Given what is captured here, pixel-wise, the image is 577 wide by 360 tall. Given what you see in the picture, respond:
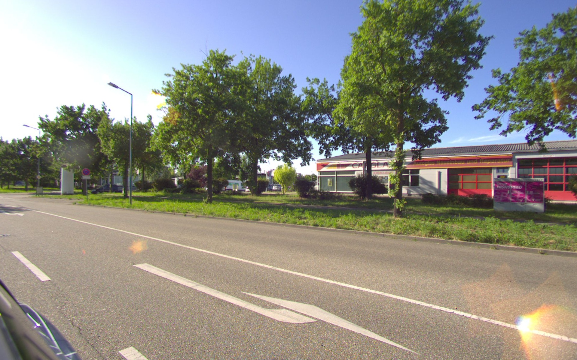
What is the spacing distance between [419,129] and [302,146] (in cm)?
1147

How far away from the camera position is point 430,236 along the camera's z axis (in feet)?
30.5

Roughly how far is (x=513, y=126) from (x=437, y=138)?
4276 millimetres

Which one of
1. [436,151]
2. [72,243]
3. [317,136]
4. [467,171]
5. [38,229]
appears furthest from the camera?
[436,151]

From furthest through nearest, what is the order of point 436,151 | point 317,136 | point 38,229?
point 436,151
point 317,136
point 38,229

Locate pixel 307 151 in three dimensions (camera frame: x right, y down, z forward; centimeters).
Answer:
(228, -259, 2868)

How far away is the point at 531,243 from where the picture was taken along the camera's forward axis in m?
7.95

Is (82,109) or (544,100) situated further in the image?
(82,109)

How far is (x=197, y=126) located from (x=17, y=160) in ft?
208

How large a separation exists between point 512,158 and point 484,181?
2741 mm

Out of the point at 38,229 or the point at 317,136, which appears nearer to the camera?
the point at 38,229

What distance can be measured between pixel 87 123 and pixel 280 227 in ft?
105

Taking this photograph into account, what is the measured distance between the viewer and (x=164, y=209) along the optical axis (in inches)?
740

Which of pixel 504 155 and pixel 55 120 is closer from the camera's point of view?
pixel 504 155

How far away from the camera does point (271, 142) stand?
90.4 ft

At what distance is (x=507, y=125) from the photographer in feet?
56.4

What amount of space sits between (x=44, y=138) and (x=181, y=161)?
2510 centimetres

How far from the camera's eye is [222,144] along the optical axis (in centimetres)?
1651

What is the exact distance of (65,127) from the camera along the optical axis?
3200 centimetres

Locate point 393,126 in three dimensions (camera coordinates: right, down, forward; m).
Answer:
(4.85, -2.28, 13.30)

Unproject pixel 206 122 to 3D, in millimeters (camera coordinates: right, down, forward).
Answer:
(-4544, -3181, 17465)

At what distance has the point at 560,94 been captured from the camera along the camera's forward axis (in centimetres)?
1297

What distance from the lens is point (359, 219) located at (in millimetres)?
12133
